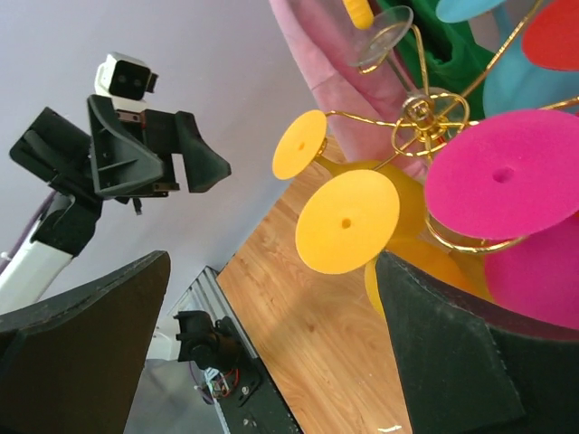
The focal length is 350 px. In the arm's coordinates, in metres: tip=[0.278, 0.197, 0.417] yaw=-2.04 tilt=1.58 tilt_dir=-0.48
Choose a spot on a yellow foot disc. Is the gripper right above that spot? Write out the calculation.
Yellow foot disc: pixel (300, 144)
Going straight down, the gripper lands at: (506, 421)
Gap right in the image ~ -0.036 m
Gap up in the image ~ 0.191 m
Image right, in the arm's axes = (cos(yaw), sin(yaw)) = (cos(-2.04), sin(-2.04)) = (-0.452, -0.892)
Image up, in the arm's axes = (-sin(yaw), cos(yaw)) = (0.892, -0.452)
Move = gap right * image right + gap up * image up = -0.036 * (-0.452, -0.892) + 0.191 * (0.892, -0.452) = (0.187, -0.054) m
Goal = tip + move = (0.278, 0.197) + (0.187, -0.054) = (0.465, 0.143) m
Length of the move = sqrt(0.187**2 + (-0.054)**2) = 0.195 m
Lined up (within 0.02 m)? 0.195 >= 0.02, so no
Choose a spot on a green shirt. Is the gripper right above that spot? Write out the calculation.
Green shirt: pixel (457, 59)
Going straight down, the gripper lands at: (506, 421)
Gap right in the image ~ 0.115 m (measured parallel to the ground, though from here the point appears left of the landing spot)
Gap up in the image ~ 0.235 m
Image right, in the arm's axes = (cos(yaw), sin(yaw)) = (cos(-2.04), sin(-2.04)) = (-0.452, -0.892)
Image up, in the arm's axes = (-sin(yaw), cos(yaw)) = (0.892, -0.452)
Move = gap right * image right + gap up * image up = 0.115 * (-0.452, -0.892) + 0.235 * (0.892, -0.452) = (0.158, -0.209) m
Goal = tip + move = (0.278, 0.197) + (0.158, -0.209) = (0.436, -0.012) m
Length of the move = sqrt(0.158**2 + (-0.209)**2) = 0.262 m
Lined up (within 0.02 m)? 0.262 >= 0.02, so no
